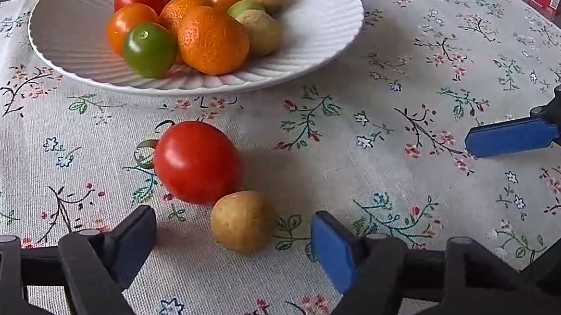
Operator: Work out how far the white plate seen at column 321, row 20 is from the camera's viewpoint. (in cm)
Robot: roughly 22.7cm
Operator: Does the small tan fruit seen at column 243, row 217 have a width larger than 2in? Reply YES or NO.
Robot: NO
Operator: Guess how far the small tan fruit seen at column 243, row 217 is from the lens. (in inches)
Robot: roughly 5.5in
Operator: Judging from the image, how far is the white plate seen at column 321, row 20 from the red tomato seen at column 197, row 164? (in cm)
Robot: roughly 13.0cm
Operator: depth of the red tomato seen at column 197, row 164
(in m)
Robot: roughly 0.149m
